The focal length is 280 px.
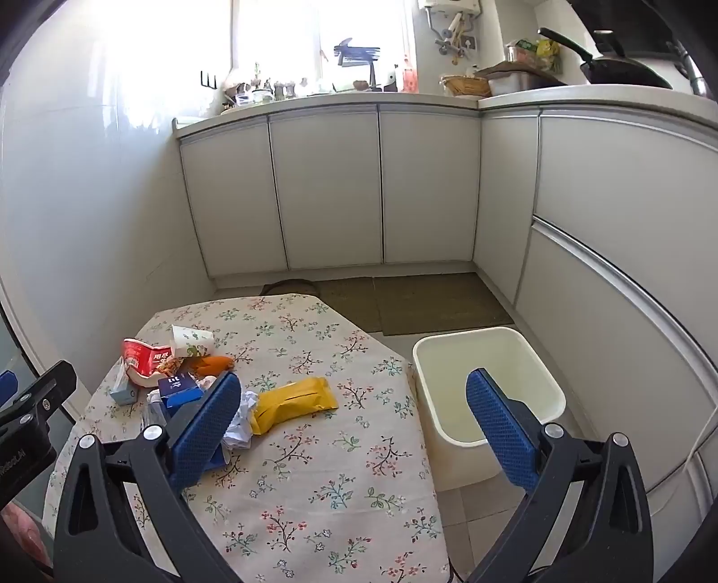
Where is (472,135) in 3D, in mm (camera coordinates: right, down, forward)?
(458, -622, 870)

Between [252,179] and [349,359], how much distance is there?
0.842 meters

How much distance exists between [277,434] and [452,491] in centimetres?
39.3

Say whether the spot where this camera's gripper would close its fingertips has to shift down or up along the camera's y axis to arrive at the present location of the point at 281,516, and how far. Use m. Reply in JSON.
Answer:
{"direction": "down", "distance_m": 0.208}

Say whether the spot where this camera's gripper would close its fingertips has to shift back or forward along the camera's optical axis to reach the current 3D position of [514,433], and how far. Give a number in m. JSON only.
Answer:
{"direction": "back", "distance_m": 0.064}

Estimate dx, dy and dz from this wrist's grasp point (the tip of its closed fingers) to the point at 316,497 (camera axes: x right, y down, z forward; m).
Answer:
(-0.043, 0.191, 0.123)

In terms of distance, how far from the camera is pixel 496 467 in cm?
40.8

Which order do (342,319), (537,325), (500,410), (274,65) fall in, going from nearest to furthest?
(500,410)
(342,319)
(537,325)
(274,65)

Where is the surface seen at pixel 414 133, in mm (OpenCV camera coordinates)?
(224, -600, 879)

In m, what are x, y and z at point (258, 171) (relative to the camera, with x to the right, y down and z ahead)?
(-0.360, -0.477, 0.939)

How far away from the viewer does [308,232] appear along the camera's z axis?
108.1 cm

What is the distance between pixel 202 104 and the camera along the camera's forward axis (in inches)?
37.76

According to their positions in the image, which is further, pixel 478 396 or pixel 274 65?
pixel 274 65

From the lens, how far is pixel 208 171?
92.2 cm

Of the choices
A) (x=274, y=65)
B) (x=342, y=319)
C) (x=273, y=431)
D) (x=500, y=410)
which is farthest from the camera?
(x=274, y=65)

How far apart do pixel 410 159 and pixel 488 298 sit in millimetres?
623

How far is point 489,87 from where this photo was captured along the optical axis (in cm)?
69.9

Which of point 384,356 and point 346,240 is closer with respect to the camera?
point 384,356

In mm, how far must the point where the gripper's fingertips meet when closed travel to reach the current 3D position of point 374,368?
309

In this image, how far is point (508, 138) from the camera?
2.253 ft

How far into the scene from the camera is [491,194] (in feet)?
2.930

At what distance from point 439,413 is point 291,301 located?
0.414 m

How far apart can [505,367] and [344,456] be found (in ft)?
1.229

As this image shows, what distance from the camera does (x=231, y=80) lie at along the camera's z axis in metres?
1.136

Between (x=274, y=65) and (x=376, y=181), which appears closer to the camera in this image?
(x=376, y=181)

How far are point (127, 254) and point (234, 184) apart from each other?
1.653 ft

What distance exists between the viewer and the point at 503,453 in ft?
0.227
